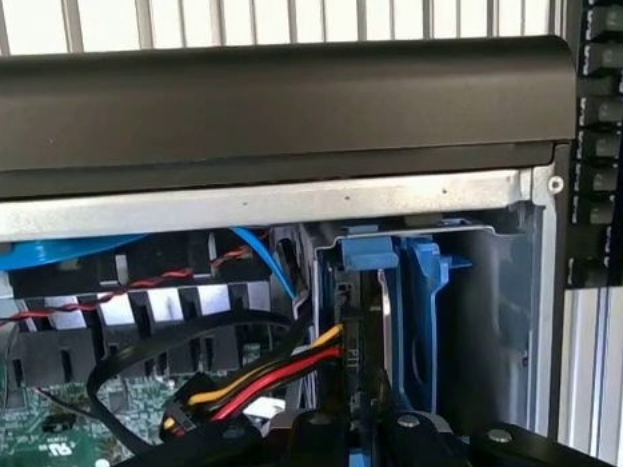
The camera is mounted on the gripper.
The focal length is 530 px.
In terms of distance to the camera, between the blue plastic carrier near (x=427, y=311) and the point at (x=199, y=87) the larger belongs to the blue plastic carrier near (x=427, y=311).
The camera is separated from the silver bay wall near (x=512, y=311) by 19cm.
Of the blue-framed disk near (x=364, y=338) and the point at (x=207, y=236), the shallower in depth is the blue-framed disk near (x=364, y=338).
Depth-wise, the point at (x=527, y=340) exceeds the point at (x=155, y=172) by 4cm.
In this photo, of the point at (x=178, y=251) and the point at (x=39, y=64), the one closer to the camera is the point at (x=39, y=64).
